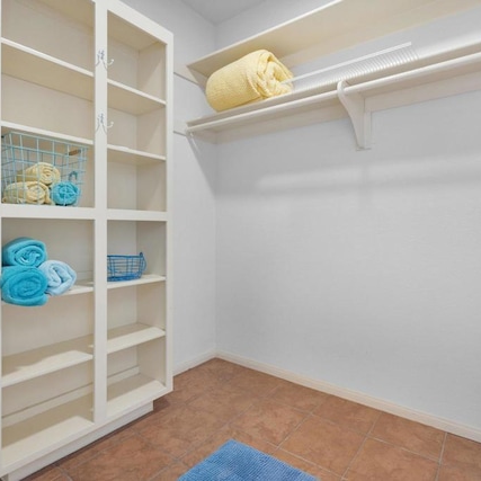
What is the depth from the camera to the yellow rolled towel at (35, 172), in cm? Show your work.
Opposite edges: (18, 173), (61, 179)
Physical size parallel to the image plane ≈ 19.1 cm
Size in the image = √((61 - 18)² + (179 - 173)²) = 43 px
Focal length ≈ 330 px
Depth = focal length · physical size / size in the image = 330 · 19.1 / 43 = 146.6 cm
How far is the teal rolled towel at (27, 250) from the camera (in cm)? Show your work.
Opposite edges: (1, 251), (46, 252)
Physical size parallel to the image plane ≈ 19.1 cm
Size in the image = √((46 - 1)² + (252 - 251)²) = 45 px
Depth = focal length · physical size / size in the image = 330 · 19.1 / 45 = 140.1 cm
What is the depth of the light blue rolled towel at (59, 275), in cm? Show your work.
Opposite edges: (41, 271), (75, 271)
Physical size parallel to the image plane ≈ 14.7 cm
Size in the image = 75 - 41 = 34 px
Depth = focal length · physical size / size in the image = 330 · 14.7 / 34 = 142.7 cm
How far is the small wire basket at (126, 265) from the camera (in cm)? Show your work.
Opposite edges: (107, 266), (145, 266)
Physical size parallel to the image plane ≈ 23.1 cm
Size in the image = 145 - 107 = 38 px
Depth = focal length · physical size / size in the image = 330 · 23.1 / 38 = 200.6 cm
